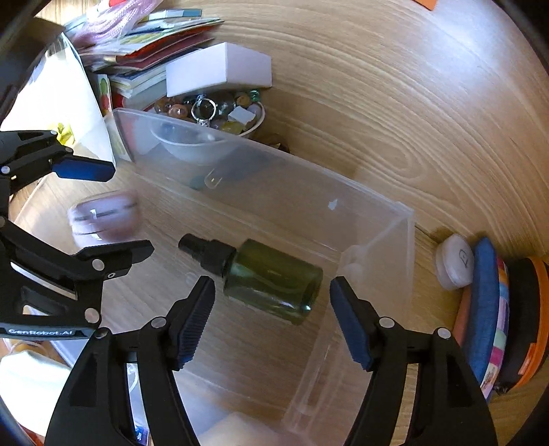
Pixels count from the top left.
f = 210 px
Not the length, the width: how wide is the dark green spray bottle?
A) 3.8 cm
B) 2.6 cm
A

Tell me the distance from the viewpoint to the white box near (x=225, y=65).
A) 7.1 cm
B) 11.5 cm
B

